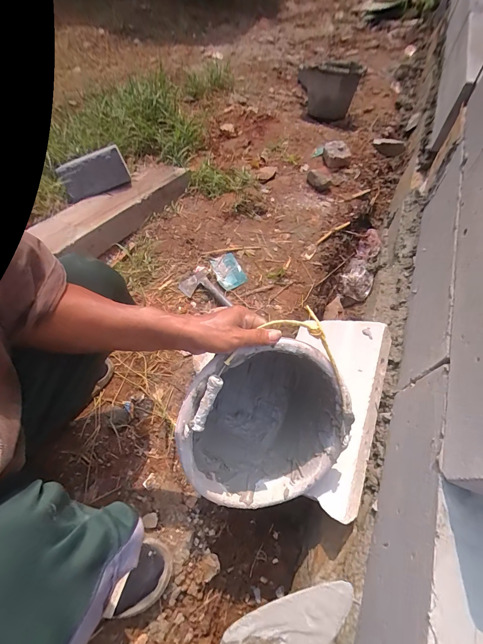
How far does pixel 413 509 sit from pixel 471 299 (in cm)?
30.6

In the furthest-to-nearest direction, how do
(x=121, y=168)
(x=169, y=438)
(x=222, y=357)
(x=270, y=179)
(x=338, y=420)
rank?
(x=270, y=179) → (x=121, y=168) → (x=169, y=438) → (x=338, y=420) → (x=222, y=357)

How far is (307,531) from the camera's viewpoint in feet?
2.129

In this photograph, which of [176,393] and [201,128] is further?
[201,128]

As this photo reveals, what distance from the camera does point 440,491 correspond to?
1.189 ft

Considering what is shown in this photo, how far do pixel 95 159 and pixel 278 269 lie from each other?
69.4cm

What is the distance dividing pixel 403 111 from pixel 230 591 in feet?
6.773

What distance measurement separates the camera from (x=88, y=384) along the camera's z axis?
64.4cm

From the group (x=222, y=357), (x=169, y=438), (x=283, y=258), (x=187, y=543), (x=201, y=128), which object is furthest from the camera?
(x=201, y=128)

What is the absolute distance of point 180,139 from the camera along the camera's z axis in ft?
4.043

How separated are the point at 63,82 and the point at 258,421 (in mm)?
2518

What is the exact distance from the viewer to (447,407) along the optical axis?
40.8 centimetres

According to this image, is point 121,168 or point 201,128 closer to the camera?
point 121,168

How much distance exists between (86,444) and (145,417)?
0.403ft

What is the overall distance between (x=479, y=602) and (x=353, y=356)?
384mm

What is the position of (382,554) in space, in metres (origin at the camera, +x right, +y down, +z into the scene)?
(0.210, 0.347, 0.445)

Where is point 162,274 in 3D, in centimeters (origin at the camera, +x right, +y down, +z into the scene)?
(-22.9, -13.9, 86.1)

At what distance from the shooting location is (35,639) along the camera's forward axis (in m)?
0.181

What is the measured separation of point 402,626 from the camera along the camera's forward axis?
35.4 cm

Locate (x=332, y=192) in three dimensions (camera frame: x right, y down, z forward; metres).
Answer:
(0.315, -0.446, 1.028)

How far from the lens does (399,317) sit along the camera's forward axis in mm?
711

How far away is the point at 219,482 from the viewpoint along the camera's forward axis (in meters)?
0.491

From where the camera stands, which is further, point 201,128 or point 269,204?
point 201,128
